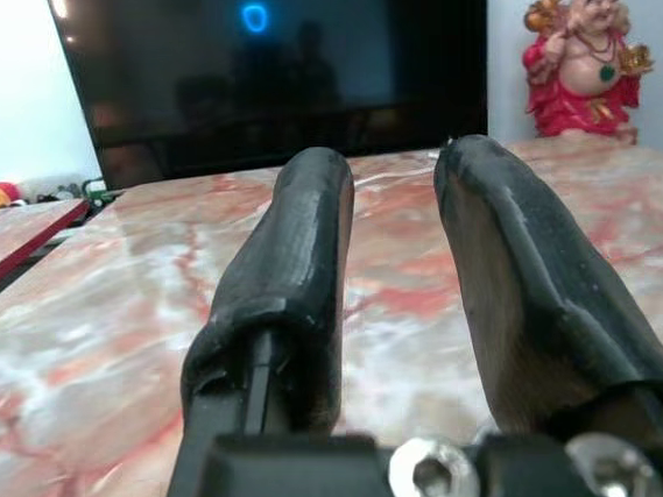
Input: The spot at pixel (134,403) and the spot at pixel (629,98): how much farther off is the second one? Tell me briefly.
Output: Close to 92.0 centimetres.
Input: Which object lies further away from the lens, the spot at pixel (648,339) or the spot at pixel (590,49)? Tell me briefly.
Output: Looks like the spot at pixel (590,49).
